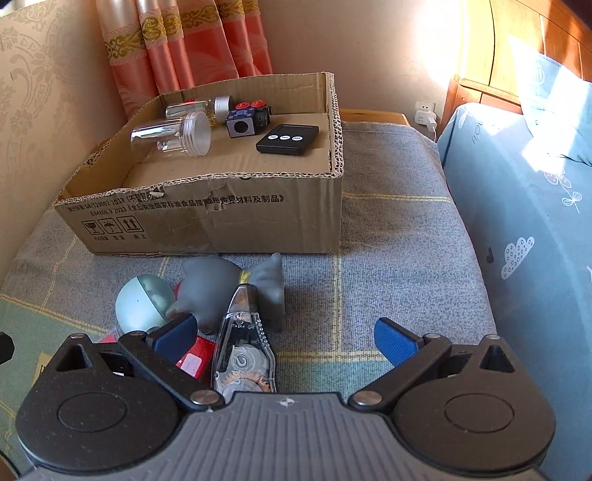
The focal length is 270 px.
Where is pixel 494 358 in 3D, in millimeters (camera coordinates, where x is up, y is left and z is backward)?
(-35, -71, -69)

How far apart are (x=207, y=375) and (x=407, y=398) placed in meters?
0.128

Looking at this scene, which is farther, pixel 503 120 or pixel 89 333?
pixel 503 120

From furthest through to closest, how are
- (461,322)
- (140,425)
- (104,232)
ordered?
(104,232) > (461,322) > (140,425)

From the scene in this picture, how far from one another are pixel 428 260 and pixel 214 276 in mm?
167

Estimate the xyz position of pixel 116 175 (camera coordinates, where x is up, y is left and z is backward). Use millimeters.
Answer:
(93, 201, -272)

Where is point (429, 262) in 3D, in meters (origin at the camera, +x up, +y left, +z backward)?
(-0.007, -0.117, -0.205)

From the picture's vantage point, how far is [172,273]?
0.223 meters

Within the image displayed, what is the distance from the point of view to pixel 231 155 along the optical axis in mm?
294

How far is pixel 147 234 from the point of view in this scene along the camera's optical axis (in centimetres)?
20.9

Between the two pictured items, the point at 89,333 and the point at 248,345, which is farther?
the point at 89,333

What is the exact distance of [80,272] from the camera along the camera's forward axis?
0.233 meters

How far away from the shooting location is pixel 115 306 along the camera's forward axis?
0.676 ft

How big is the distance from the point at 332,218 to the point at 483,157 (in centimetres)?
70.5

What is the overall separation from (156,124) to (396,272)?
0.996 ft

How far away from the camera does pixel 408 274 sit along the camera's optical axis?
200mm

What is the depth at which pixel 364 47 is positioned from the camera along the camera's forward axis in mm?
765

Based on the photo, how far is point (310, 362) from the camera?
171mm

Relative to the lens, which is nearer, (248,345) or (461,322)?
(248,345)

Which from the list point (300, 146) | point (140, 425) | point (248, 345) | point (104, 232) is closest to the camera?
point (140, 425)

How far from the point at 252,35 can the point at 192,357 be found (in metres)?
0.924

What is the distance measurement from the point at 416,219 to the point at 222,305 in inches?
7.39

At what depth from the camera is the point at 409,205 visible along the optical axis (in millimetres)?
248
